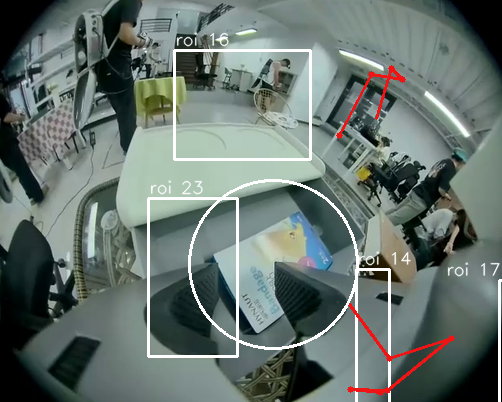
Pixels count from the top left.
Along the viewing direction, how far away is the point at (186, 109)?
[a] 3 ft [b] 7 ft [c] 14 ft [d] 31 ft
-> [b] 7 ft
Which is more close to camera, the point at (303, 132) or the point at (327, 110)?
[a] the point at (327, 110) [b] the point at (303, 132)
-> [b] the point at (303, 132)
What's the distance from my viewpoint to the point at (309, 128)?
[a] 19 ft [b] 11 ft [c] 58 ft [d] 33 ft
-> [b] 11 ft
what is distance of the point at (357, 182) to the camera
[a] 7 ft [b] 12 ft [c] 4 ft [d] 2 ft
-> [a] 7 ft
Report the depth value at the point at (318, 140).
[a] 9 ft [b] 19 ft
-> [a] 9 ft
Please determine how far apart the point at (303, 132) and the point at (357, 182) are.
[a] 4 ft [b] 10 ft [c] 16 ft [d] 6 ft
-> [d] 6 ft
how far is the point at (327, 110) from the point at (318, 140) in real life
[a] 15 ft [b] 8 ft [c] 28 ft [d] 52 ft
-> [b] 8 ft
